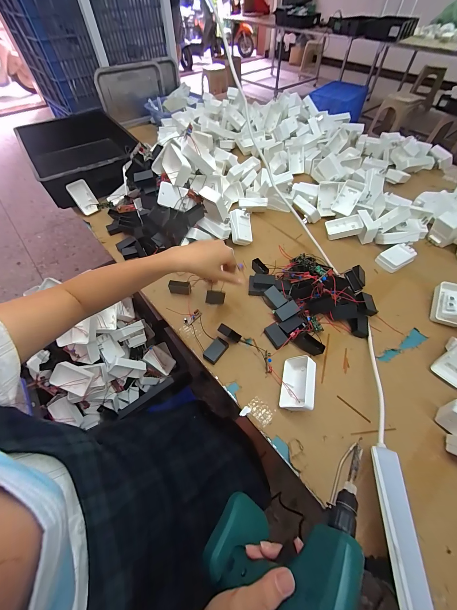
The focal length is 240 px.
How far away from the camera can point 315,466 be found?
0.367 meters

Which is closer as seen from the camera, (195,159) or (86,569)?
(86,569)

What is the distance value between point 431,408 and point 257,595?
0.400 m

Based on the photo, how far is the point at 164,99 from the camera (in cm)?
109.4

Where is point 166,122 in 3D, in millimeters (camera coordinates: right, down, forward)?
(-250, -734, 945)

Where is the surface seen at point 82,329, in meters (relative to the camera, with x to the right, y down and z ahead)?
(-0.380, 0.064, 0.613)

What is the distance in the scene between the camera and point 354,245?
0.657 meters

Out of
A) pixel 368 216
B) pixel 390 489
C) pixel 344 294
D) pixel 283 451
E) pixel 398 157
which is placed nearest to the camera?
pixel 390 489

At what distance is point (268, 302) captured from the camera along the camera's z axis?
0.557m

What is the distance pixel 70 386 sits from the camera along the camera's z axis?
0.585 metres

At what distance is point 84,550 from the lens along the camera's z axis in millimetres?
210

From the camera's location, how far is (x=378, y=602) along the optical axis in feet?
2.554

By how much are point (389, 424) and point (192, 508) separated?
15.09 inches

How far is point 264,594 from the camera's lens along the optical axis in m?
0.206

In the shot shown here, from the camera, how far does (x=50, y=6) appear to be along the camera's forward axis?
911 mm

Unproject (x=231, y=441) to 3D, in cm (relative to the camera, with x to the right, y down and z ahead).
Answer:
(0.6, 29.8, 51.4)

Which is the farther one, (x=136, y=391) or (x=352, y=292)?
(x=136, y=391)

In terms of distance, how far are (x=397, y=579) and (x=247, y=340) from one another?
1.175ft

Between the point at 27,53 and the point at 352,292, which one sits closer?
the point at 352,292

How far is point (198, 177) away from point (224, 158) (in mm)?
300

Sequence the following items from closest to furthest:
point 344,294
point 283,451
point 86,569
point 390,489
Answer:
point 86,569 < point 390,489 < point 283,451 < point 344,294

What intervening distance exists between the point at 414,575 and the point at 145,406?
24.63 inches

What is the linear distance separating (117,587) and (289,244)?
0.680m
